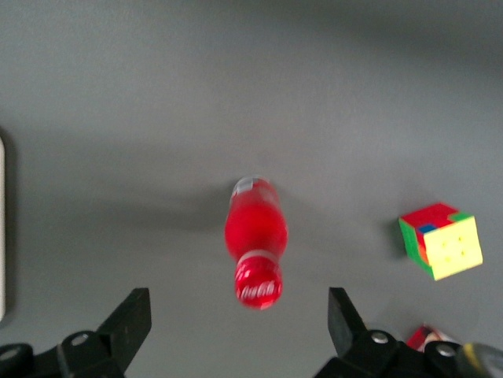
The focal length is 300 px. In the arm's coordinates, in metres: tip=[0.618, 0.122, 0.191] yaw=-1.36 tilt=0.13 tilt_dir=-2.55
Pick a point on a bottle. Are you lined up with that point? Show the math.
Bottle: pixel (256, 240)
Spot straight below the gripper: (237, 257)
Gap right in the picture: about 0.013 m
Gap up in the picture: about 0.004 m
Picture right, in the arm's axes = (cos(yaw), sin(yaw)) = (cos(-1.36), sin(-1.36)) = (0.209, -0.978)
Picture up, in the arm's axes = (-sin(yaw), cos(yaw)) = (0.978, 0.209)
Move = gap right * picture right + gap up * picture up = 0.013 * (0.209, -0.978) + 0.004 * (0.978, 0.209) = (0.007, -0.012) m
Goal = tip + move = (0.618, 0.122) + (0.007, -0.012) = (0.625, 0.110) m
Distance to move = sqrt(0.007^2 + (-0.012)^2) = 0.014 m
Lined up (within 0.02 m)? 0.014 < 0.02, so yes
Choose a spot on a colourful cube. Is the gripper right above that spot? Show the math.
Colourful cube: pixel (440, 240)
Spot straight below the gripper: (237, 257)
Gap right in the picture: about 0.216 m
Gap up in the picture: about -0.047 m (as if seen from straight overhead; perspective puts the point's pixel above the landing spot)
Picture right, in the arm's axes = (cos(yaw), sin(yaw)) = (cos(-1.36), sin(-1.36)) = (0.209, -0.978)
Picture up, in the arm's axes = (-sin(yaw), cos(yaw)) = (0.978, 0.209)
Move = gap right * picture right + gap up * picture up = 0.216 * (0.209, -0.978) + (-0.047) * (0.978, 0.209) = (-0.001, -0.221) m
Goal = tip + move = (0.618, 0.122) + (-0.001, -0.221) = (0.617, -0.099) m
Distance to move = sqrt((-0.001)^2 + (-0.221)^2) = 0.221 m
Lined up (within 0.02 m)? 0.221 >= 0.02, so no
